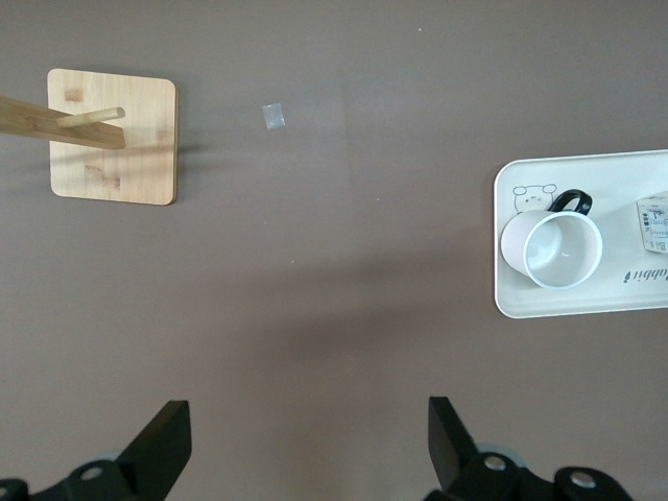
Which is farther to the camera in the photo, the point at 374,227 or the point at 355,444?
the point at 355,444

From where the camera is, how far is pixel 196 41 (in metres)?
0.510

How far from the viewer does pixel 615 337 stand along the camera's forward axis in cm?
58.6

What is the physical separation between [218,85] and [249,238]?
0.665 feet

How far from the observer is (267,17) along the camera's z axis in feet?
1.662

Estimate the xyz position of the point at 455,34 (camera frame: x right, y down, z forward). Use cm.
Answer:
(15.1, -28.2, 51.3)

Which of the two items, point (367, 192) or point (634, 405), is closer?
point (367, 192)

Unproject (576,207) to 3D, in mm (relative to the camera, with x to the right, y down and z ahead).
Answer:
(319, -64, 535)

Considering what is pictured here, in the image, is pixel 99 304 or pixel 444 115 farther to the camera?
pixel 99 304

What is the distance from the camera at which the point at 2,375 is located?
584 mm

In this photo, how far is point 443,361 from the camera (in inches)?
23.16

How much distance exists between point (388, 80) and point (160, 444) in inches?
19.82

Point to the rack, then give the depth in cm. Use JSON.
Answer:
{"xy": [113, 157], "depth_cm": 52.4}

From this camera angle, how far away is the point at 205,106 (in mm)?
524

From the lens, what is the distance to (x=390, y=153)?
0.537 meters

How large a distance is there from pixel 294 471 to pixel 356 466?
9.5cm

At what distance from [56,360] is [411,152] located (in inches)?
22.99

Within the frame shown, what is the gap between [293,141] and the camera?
53.3 centimetres
